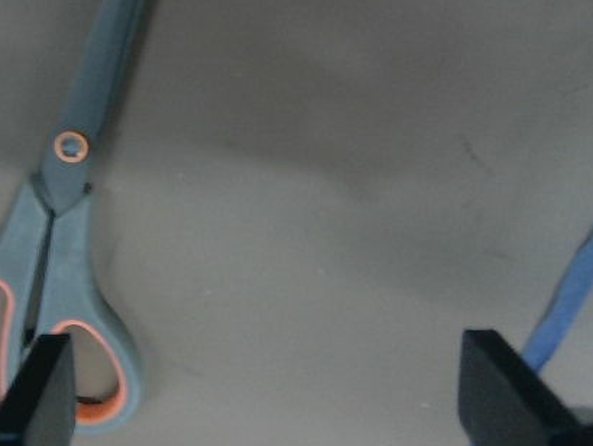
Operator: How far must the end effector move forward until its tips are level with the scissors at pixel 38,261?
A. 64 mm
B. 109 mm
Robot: A
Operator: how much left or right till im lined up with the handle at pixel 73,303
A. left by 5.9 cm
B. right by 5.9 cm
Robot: A
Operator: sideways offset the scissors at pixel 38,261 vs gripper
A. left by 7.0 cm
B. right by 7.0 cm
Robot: A
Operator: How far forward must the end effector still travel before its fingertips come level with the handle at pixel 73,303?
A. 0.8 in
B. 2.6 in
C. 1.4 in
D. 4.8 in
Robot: B
